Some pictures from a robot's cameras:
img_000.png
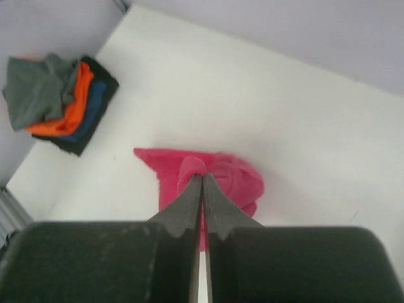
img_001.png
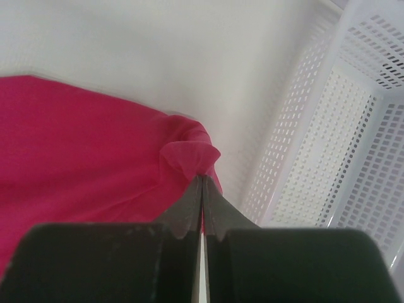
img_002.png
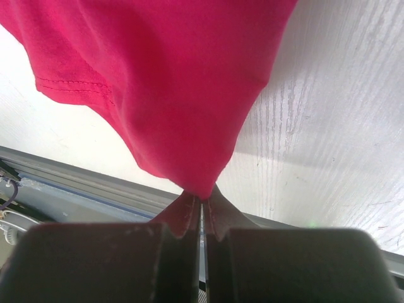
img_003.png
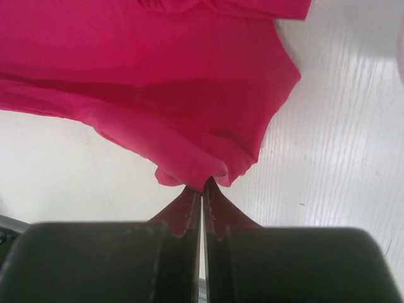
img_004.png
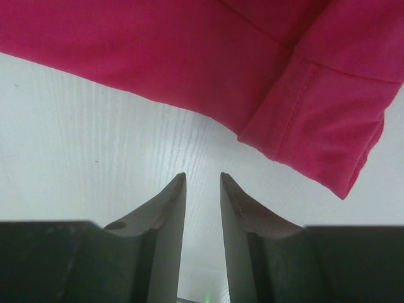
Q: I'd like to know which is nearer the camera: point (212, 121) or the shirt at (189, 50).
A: The nearer one is the shirt at (189, 50).
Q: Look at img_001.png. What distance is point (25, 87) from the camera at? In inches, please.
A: Estimated at 10.3in.
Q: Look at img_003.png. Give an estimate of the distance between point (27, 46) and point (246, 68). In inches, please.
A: Around 10.1in, point to point.
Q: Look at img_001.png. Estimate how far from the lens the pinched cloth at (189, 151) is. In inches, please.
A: About 6.5in.
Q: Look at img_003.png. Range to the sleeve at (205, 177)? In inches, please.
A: Approximately 5.5in.
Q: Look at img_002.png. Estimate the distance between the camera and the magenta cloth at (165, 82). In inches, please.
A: Its depth is about 4.3in.
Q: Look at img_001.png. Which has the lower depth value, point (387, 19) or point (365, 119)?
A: Point (387, 19), I think.
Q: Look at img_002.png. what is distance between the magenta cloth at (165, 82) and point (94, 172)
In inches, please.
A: That's roughly 8.9in.
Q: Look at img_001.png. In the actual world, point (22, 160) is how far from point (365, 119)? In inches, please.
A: approx 20.3in
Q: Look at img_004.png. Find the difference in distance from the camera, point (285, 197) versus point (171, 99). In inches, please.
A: by 1.7in
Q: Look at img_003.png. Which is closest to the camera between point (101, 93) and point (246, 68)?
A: Point (246, 68) is in front.
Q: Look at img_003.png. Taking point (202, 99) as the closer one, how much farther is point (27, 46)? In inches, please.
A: 1.9in behind.
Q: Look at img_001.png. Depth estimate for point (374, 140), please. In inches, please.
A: That's 16.7in.
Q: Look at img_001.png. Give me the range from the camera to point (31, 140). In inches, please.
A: 10.7in or so.
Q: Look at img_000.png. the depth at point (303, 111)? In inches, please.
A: About 20.4in from the camera.
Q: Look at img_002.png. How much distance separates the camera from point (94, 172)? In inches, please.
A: Roughly 11.7in.
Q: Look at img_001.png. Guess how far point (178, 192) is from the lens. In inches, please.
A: Maybe 12.8in.
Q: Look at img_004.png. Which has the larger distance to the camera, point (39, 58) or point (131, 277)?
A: Point (39, 58) is farther.
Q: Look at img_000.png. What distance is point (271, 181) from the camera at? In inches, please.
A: Somewhere near 19.7in.
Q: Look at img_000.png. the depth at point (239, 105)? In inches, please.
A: The camera is 22.4in from point (239, 105).
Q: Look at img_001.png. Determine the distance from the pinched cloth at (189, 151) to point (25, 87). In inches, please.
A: ~8.6in
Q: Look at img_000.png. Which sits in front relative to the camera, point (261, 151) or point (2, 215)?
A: Point (261, 151) is closest.
